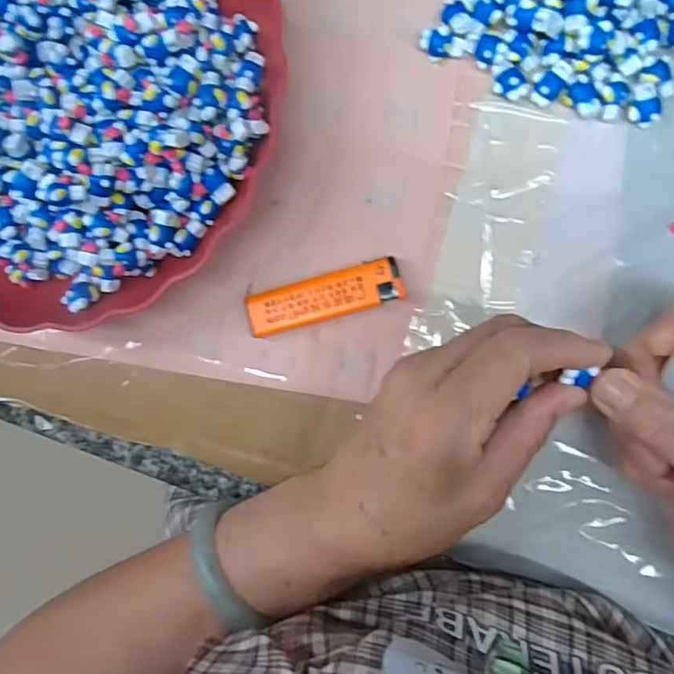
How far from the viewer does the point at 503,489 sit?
0.793ft

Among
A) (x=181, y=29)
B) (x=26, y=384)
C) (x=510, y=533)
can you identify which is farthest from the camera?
(x=26, y=384)

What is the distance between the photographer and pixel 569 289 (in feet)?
0.974

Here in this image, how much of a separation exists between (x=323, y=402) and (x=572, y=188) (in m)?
0.166

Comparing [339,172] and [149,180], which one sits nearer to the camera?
[149,180]

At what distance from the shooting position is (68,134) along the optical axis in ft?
0.861

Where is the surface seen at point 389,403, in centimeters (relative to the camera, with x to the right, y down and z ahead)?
(2.0, 2.5, 23.3)

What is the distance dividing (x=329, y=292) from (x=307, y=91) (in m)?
0.113

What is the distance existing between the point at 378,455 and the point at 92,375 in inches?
7.14

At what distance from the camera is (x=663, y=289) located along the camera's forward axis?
293 mm

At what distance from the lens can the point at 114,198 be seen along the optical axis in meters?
0.285

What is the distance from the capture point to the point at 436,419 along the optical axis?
0.217 m

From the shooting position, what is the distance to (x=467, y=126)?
0.305 m

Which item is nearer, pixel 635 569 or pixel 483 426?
pixel 483 426

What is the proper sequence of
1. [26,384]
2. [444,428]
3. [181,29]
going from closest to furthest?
[444,428]
[181,29]
[26,384]

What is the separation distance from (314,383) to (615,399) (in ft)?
0.463

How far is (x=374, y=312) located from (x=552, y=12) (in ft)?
0.550

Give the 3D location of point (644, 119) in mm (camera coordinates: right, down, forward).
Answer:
(148, -106, 290)

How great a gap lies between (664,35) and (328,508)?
272 mm

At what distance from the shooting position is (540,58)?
0.967 feet

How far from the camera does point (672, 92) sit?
0.946ft

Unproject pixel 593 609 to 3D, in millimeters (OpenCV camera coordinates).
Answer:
(110, 117, 270)
